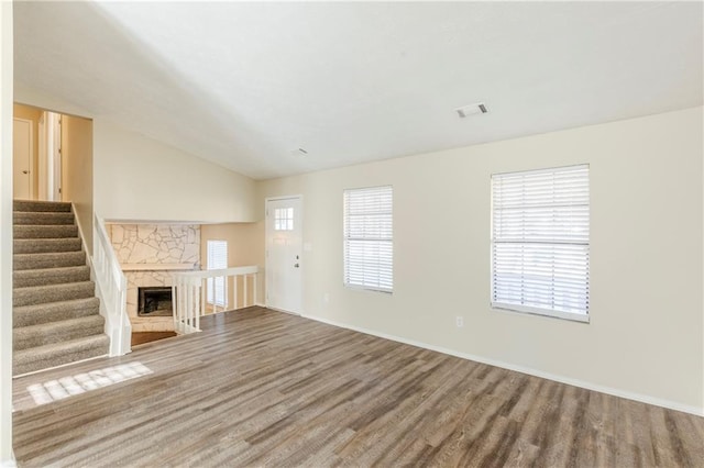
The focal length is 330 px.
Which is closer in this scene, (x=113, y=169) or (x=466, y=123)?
(x=466, y=123)

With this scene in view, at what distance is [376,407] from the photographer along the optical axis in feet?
9.09

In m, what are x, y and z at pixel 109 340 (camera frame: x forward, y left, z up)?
(3.82, 2.82, -1.23)

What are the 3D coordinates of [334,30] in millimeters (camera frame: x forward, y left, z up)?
(2268, 117, 1405)

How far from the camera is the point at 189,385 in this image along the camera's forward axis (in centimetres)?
312

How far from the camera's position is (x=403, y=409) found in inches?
108

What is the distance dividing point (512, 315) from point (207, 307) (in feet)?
21.6

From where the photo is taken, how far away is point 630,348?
296 cm

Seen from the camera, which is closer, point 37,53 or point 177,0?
point 177,0

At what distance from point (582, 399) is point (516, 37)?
3.02m

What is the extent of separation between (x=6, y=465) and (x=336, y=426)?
198 centimetres

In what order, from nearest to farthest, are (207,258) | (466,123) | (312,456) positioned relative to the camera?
(312,456) → (466,123) → (207,258)

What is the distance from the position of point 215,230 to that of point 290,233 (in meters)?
2.62

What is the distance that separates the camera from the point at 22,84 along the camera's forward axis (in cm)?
366

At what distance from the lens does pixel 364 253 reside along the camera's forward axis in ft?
16.1

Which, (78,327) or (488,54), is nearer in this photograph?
(488,54)

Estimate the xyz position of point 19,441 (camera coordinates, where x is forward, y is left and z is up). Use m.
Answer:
(2.26, 2.28, -1.42)

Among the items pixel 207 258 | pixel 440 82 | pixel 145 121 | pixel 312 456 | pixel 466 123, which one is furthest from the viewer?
pixel 207 258

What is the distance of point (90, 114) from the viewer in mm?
4211

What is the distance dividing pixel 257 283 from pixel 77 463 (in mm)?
4402

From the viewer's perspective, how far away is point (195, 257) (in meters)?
7.85

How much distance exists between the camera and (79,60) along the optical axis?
121 inches

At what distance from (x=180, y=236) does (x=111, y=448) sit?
6.23 meters
